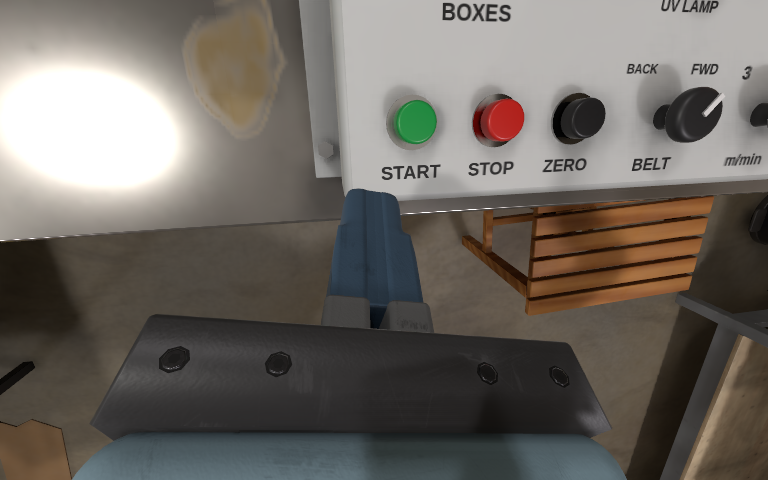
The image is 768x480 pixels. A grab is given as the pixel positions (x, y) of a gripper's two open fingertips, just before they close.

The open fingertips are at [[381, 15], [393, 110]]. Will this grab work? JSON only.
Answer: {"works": false, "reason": "finger_hits_object"}

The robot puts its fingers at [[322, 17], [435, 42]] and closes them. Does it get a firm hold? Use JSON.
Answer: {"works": false, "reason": "misses"}

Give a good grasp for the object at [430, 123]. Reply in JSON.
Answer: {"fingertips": [[406, 79], [415, 163]]}

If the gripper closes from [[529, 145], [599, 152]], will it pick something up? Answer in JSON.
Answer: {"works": false, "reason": "slips"}

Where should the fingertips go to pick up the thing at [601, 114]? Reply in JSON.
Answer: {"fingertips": [[569, 156], [580, 78]]}

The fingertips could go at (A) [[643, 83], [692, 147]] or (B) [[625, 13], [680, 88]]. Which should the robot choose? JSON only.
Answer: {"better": "A", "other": "finger_hits_object"}

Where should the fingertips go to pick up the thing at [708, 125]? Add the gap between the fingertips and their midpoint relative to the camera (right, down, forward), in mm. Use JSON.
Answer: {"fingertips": [[659, 160], [680, 69]], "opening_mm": 52, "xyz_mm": [176, -75, 190]}

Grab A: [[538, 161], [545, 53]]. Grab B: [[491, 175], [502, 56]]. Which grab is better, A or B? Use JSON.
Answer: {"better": "B", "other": "misses"}

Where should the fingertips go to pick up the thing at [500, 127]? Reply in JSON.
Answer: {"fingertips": [[495, 158], [497, 77]]}

